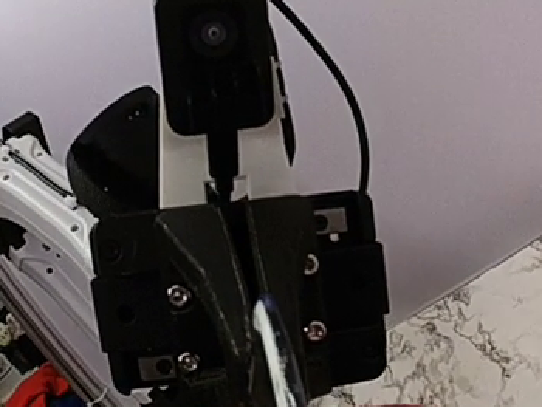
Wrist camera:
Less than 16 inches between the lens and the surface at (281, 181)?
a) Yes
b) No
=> a) Yes
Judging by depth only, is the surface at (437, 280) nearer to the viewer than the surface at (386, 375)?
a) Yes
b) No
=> b) No
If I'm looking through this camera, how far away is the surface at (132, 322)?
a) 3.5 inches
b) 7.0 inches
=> b) 7.0 inches
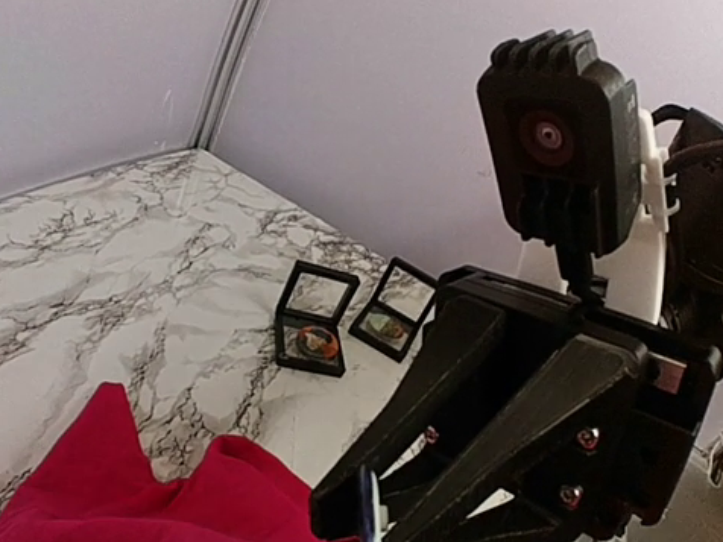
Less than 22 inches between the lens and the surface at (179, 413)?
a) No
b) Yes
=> b) Yes
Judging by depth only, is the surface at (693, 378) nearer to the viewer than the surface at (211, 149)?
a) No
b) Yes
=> b) Yes
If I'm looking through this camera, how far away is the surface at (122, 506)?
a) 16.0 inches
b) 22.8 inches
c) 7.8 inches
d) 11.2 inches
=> d) 11.2 inches
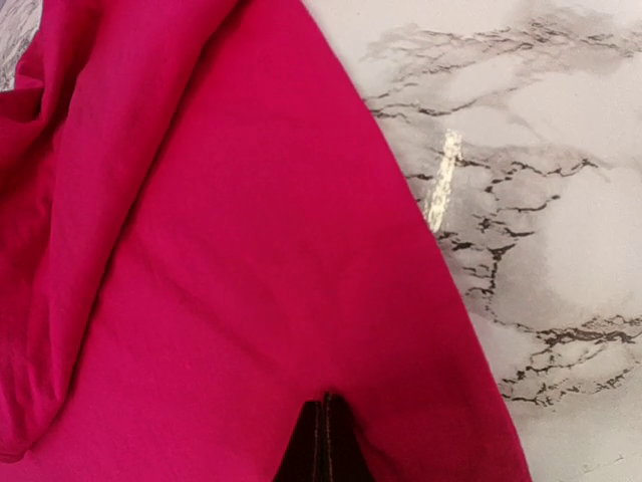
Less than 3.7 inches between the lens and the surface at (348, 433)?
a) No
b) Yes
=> b) Yes
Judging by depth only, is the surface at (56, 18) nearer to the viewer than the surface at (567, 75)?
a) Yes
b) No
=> b) No
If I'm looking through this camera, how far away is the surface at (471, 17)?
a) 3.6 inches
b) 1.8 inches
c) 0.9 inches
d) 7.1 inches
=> a) 3.6 inches
